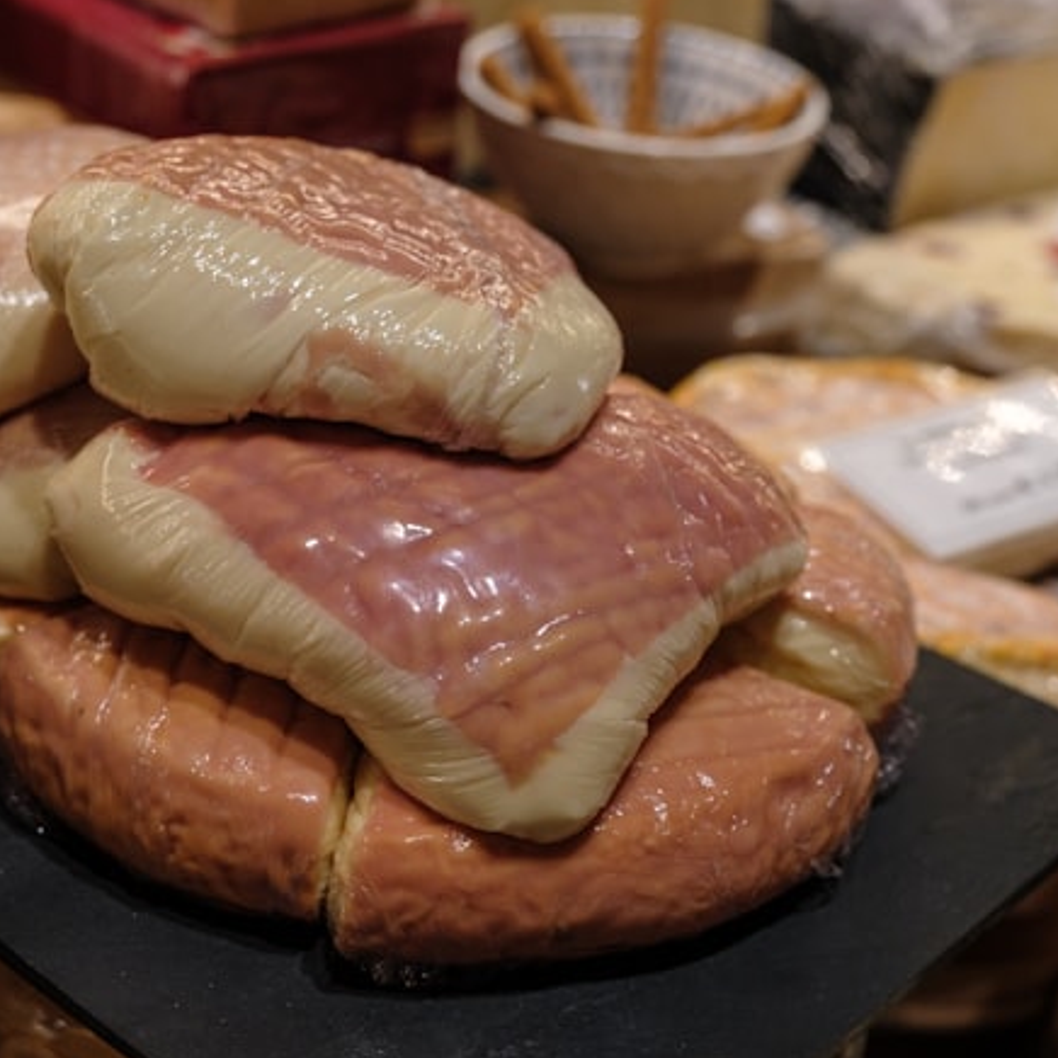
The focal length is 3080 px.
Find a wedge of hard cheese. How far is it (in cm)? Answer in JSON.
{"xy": [442, 583], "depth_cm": 62.4}
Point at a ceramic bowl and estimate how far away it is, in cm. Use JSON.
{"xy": [627, 166], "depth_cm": 92.9}
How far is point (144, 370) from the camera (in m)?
0.635
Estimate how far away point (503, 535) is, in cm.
63.0
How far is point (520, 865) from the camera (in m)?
0.628
